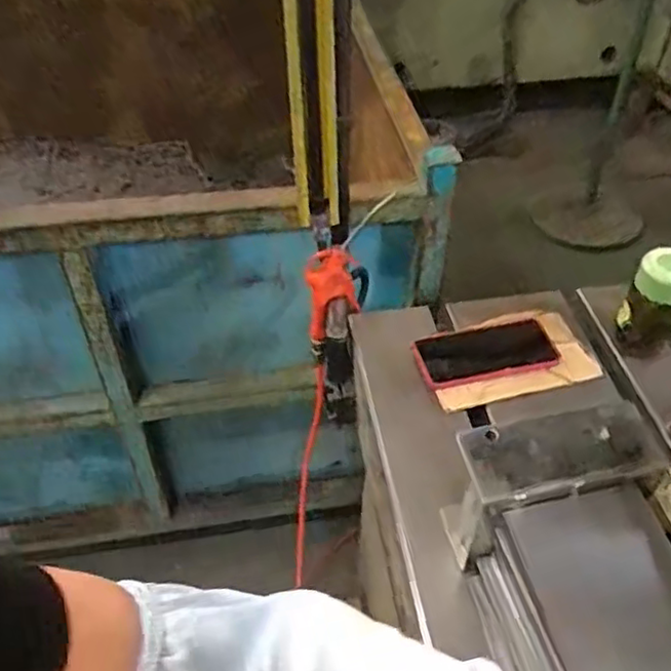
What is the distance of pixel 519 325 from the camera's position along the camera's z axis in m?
0.855

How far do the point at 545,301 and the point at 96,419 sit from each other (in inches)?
35.44

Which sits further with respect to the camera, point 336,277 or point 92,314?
point 92,314

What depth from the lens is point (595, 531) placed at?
0.561m

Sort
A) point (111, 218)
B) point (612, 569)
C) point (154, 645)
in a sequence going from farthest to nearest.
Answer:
1. point (111, 218)
2. point (612, 569)
3. point (154, 645)

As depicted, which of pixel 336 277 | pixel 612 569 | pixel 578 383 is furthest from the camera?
pixel 336 277

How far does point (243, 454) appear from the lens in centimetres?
158.7

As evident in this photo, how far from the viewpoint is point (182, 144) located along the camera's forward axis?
6.378 ft

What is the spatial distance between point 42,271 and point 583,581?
3.062ft

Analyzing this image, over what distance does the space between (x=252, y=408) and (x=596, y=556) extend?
3.165ft

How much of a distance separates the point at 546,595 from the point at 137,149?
1.757 meters

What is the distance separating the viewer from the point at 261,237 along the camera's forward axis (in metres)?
1.096

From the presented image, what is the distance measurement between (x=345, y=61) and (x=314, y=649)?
2.128 ft

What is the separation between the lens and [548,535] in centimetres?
56.4

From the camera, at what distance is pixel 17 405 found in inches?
52.64

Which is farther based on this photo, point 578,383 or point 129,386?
point 129,386

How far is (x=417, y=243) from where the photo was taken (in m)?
1.184

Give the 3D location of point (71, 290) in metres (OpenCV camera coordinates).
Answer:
(-0.430, -0.073, 1.126)

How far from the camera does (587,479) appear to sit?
0.575m

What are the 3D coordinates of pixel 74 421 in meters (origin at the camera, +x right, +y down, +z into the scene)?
(-0.515, 0.169, 1.364)

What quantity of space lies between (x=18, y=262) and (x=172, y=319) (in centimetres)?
27.7

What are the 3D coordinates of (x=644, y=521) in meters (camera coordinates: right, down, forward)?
(0.251, 0.151, 0.560)

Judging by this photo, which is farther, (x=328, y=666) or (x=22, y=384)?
(x=22, y=384)
